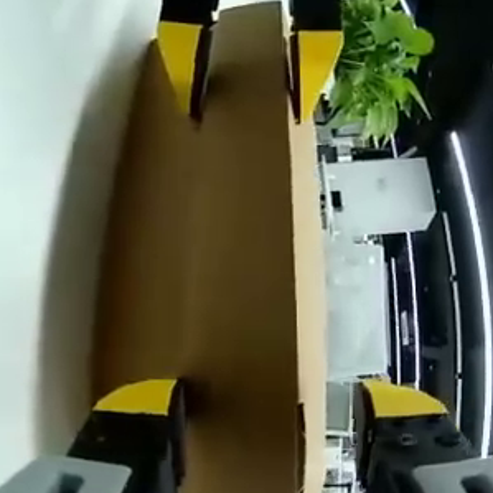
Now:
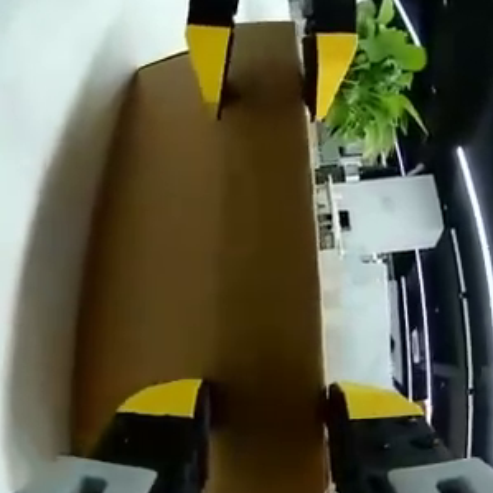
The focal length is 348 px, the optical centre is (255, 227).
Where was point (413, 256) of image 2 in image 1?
[403, 238]
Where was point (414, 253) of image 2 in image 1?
[405, 235]
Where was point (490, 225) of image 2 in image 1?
[482, 210]
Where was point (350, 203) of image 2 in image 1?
[342, 183]
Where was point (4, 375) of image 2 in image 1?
[17, 374]
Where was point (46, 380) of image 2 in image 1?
[62, 376]
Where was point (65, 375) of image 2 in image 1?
[81, 369]
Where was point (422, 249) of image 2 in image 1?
[414, 232]
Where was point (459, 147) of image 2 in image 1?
[453, 132]
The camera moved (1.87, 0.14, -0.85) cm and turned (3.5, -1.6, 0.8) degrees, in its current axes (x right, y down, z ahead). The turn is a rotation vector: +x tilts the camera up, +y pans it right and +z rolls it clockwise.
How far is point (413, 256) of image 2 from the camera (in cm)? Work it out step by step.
In image 1: (403, 238)
Lens distortion: too large to triangulate
Depth ≈ 525.7 cm
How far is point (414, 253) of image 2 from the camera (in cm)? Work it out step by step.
In image 1: (405, 235)
Lens distortion: too large to triangulate
Depth ≈ 522.9 cm
